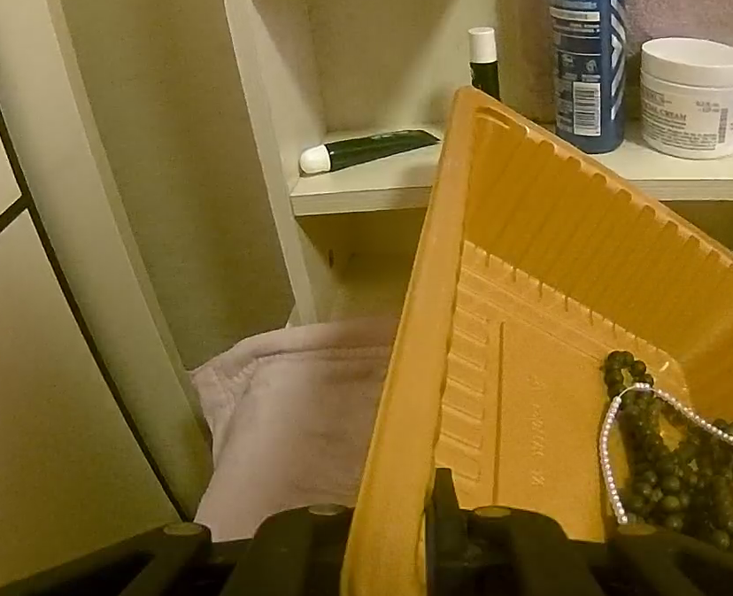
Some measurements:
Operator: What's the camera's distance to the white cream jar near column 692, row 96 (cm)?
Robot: 30.6 centimetres
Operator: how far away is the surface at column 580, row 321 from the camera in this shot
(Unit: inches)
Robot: 12.4 inches
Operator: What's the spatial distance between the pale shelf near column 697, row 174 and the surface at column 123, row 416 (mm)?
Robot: 490 millimetres
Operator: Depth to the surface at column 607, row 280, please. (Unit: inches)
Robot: 12.6 inches
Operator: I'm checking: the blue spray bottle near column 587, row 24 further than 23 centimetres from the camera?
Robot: Yes
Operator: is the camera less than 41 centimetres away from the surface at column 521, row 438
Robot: Yes
